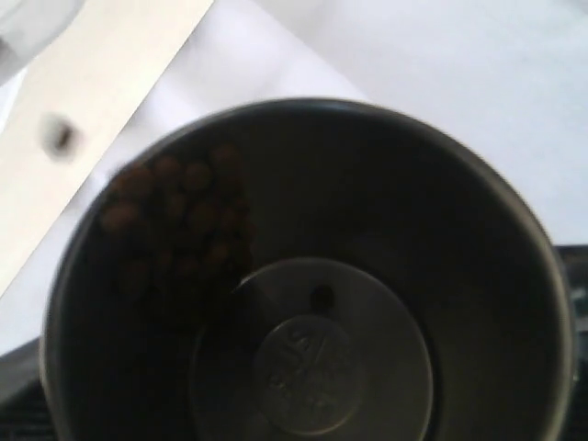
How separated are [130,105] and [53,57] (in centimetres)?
16.0

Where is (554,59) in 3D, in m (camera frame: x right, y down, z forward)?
(0.279, -0.154, 0.488)

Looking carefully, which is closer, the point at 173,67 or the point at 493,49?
the point at 493,49

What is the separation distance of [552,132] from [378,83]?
0.626ft

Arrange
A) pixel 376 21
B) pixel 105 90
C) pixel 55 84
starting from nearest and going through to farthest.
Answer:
1. pixel 55 84
2. pixel 105 90
3. pixel 376 21

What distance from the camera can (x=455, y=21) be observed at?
0.503 metres

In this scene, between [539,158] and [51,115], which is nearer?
[51,115]

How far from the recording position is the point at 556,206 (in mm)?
485

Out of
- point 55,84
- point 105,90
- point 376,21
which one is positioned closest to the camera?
point 55,84

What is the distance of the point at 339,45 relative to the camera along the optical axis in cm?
52.2

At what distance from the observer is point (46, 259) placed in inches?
22.69

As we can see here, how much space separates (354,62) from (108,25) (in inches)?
10.22

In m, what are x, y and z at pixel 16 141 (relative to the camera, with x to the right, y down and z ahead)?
(-0.244, -0.055, 0.403)

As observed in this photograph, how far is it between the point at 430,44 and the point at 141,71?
12.67 inches

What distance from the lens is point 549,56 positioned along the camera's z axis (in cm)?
48.9

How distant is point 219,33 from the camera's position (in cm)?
54.2

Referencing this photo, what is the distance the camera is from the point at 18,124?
39.2 cm

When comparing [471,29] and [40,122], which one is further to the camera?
[471,29]

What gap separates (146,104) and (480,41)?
39.1cm

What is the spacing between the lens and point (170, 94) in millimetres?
551

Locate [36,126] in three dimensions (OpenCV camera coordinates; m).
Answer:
(-0.232, -0.069, 0.412)

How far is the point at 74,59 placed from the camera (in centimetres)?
39.7

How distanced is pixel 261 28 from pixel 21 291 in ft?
1.460
